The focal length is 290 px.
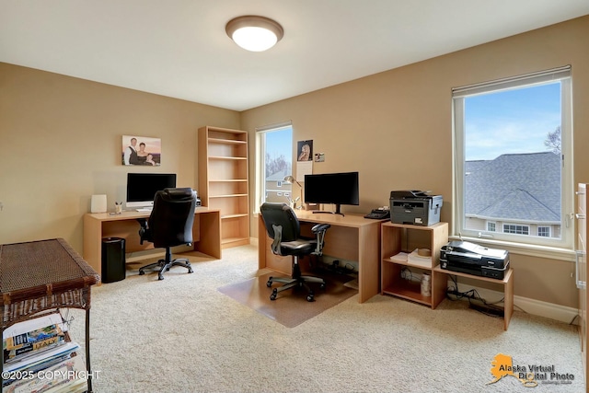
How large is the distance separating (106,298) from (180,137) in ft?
8.60

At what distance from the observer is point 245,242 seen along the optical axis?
17.3 ft

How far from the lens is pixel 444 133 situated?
117 inches

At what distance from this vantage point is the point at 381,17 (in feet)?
7.64

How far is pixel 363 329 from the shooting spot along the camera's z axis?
2.29m

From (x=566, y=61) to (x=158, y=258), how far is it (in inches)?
201

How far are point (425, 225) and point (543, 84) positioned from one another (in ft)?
5.12

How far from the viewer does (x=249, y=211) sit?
5.32 meters

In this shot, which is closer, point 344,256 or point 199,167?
point 344,256

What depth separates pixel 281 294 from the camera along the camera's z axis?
9.80ft

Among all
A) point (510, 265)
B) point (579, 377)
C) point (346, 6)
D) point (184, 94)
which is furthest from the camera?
point (184, 94)

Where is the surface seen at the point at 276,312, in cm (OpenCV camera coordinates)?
(-16, 102, 259)

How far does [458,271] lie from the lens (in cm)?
251

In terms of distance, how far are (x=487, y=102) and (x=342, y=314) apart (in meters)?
2.43

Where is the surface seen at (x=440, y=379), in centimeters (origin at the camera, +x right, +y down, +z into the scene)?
(86, 107, 172)

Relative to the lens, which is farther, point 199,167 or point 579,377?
point 199,167

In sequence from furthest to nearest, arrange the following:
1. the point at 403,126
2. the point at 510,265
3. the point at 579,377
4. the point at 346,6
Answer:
the point at 403,126 → the point at 510,265 → the point at 346,6 → the point at 579,377

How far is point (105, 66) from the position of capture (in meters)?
3.29

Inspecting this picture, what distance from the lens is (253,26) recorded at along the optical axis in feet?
7.74

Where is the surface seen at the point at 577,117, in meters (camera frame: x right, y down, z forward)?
(2.22, -0.62, 2.30)

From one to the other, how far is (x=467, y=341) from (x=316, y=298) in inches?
51.2

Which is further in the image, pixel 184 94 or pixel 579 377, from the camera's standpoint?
pixel 184 94

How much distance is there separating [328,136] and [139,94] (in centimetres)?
275
